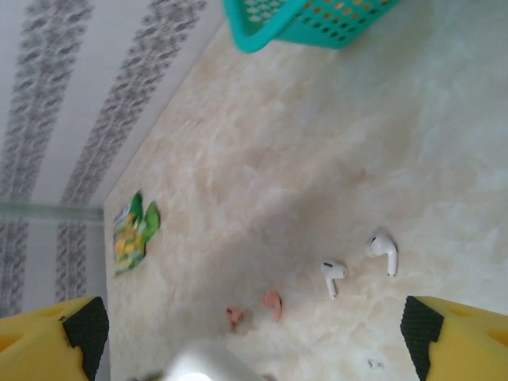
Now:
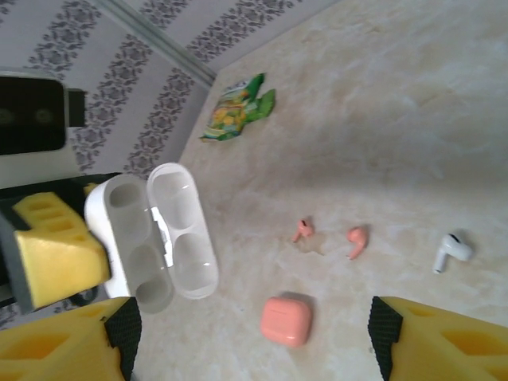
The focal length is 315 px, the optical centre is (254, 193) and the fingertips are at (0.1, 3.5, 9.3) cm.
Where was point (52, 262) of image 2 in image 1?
out of view
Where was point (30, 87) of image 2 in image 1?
out of view
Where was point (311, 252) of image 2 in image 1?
[249, 332]
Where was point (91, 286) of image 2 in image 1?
out of view
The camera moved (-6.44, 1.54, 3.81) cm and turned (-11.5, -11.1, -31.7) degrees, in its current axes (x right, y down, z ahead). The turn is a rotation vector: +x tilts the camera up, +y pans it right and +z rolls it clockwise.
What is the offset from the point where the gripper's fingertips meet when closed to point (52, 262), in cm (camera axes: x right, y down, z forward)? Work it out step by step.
Match in image 1: out of view, so can't triangulate
Estimated depth ≈ 12.8 cm
Right of the camera = (x - centre x) × depth / focal length = (52 - 254) × 12.8 / 315 = -8.2 cm
Down from the camera = (y - centre y) × depth / focal length = (262 - 193) × 12.8 / 315 = 2.8 cm
Offset = (right, down, depth) - fingertips = (-8.2, 2.8, 12.8) - (0.1, 3.5, 9.3) = (-8.3, -0.7, 3.5) cm
If I closed now, would that point be between the fingertips? no
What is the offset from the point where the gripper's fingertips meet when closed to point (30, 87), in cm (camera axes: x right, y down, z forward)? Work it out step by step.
Match in image 1: out of view, so can't triangulate
Estimated depth ≈ 16.0 cm
Right of the camera ≈ -11.5 cm
Down from the camera ≈ -5.5 cm
Offset = (right, down, depth) - fingertips = (-11.5, -5.5, 16.0) - (0.1, 3.5, 9.3) = (-11.6, -9.0, 6.7) cm
If I closed now, would that point be between the fingertips? no
